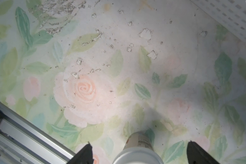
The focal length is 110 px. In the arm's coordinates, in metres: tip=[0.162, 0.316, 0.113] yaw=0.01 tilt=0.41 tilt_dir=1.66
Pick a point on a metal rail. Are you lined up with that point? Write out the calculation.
Metal rail: at (26, 135)
Where the gripper would land: (140, 112)
Error right in the image ≈ -0.220 m
Error up in the image ≈ -0.046 m
Image right, in the arm's axes = (cos(yaw), sin(yaw)) = (cos(0.01), sin(0.01)) = (1.000, 0.010)
Image up, in the arm's axes = (-sin(yaw), cos(yaw)) = (-0.010, 1.000)
Move = error right × image right + error up × image up = -0.220 × (1.000, 0.010) + (-0.046) × (-0.010, 1.000) = (-0.220, -0.048) m
New position = tip + move = (0.162, 0.316) + (-0.220, -0.048) = (-0.058, 0.268) m
Length of the move = √((-0.220)² + (-0.048)²) = 0.225 m
Lined up (within 0.02 m)? 0.225 ≥ 0.02, so no
